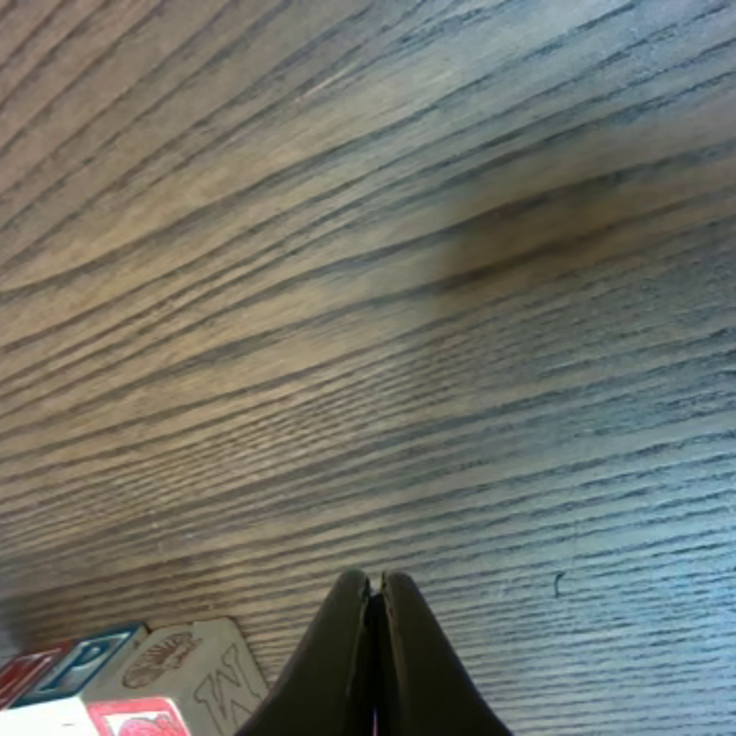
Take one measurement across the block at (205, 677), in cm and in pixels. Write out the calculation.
Physical size ≈ 4.1 cm
Edge pixels: (105, 677), (262, 677)
Apparent size = 262 - 105 = 157 px
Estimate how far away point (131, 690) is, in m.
0.165
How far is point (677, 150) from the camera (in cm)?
11.5
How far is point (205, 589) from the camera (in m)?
0.183
